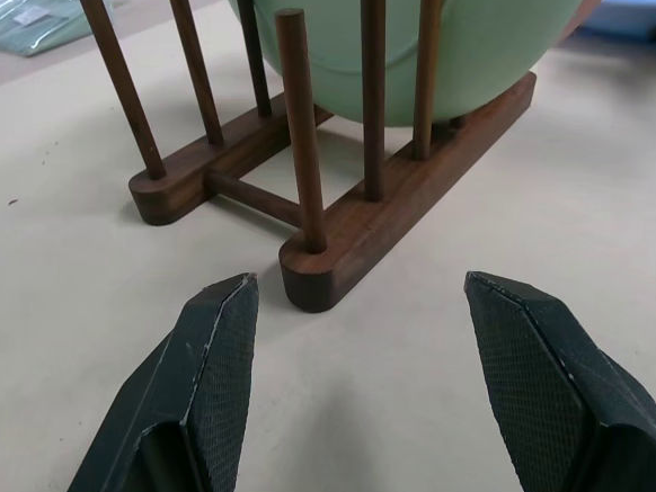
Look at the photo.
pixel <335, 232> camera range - 0.16 meters
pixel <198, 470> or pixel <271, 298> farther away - pixel <271, 298>
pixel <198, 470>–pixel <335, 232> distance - 0.10 meters
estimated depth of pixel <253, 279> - 0.12 meters
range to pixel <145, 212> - 0.19 meters
